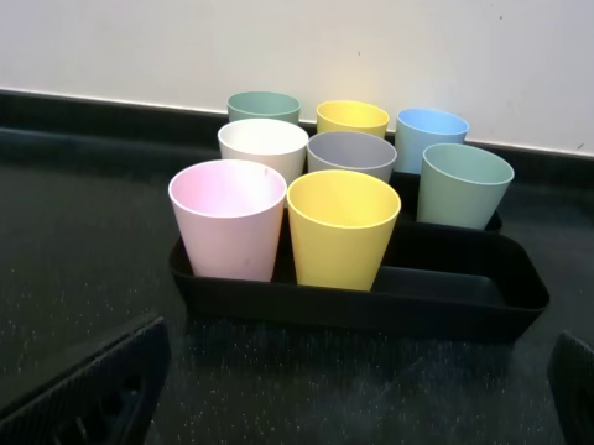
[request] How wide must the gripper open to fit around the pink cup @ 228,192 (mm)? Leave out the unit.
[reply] 63
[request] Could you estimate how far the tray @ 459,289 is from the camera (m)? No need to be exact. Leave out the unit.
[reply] 0.34
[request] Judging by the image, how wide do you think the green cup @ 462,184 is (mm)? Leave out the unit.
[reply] 66
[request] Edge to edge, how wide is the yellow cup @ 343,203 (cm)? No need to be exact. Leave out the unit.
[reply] 6
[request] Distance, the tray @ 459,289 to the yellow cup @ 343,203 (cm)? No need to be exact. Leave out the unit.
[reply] 13
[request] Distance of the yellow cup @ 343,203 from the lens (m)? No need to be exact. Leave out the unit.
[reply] 0.29
